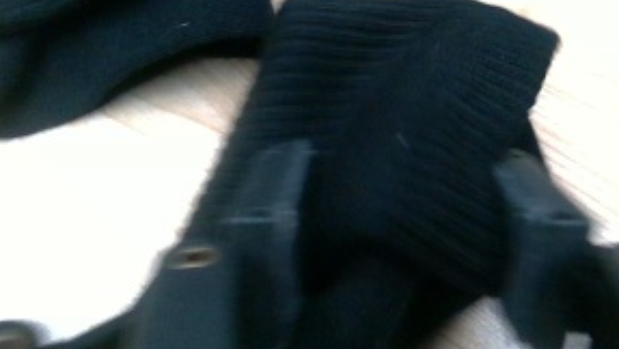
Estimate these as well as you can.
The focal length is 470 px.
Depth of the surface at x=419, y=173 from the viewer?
approximately 8.7 cm
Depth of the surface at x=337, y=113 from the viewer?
approximately 9.9 cm
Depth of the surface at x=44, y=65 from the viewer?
approximately 12.4 cm
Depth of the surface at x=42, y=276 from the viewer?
approximately 11.3 cm
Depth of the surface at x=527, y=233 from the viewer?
approximately 6.9 cm
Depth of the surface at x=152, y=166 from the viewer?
approximately 12.5 cm
